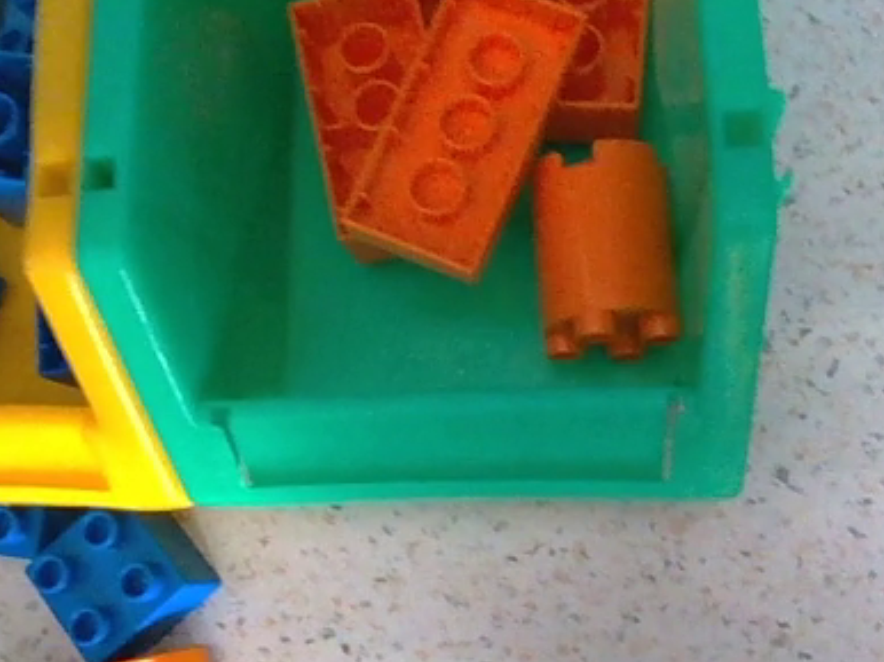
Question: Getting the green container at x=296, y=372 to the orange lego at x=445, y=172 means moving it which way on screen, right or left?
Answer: Right.

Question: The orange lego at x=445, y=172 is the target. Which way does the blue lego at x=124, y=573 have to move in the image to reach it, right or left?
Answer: Right.

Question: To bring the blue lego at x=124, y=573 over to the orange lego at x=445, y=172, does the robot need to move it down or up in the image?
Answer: Up.

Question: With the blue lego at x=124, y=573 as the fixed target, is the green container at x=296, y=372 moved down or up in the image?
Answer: Down.

